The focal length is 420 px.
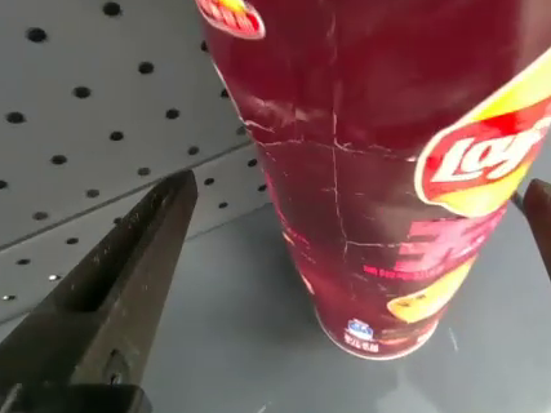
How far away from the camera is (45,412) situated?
0.066 meters

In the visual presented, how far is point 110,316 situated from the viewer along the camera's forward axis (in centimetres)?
8.0

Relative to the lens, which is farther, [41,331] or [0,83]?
[0,83]

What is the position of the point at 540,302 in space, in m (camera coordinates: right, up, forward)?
(0.129, -0.047, 0.193)

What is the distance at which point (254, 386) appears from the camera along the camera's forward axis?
0.199 m

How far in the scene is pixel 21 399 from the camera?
6.6cm

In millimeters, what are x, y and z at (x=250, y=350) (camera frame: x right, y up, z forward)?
(-11, -70, 208)

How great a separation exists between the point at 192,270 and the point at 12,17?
0.476ft

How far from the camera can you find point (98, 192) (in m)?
0.192

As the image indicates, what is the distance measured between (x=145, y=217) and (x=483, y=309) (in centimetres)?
16.7

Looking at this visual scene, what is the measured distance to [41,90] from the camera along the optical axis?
0.141m

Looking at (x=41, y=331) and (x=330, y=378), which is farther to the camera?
(x=330, y=378)

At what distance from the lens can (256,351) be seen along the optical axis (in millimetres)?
207

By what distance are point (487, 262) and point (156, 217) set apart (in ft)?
0.566

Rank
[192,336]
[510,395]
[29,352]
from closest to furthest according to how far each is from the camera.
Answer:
[29,352], [510,395], [192,336]

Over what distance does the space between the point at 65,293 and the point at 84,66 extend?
0.083 m

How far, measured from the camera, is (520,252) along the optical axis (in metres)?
0.207
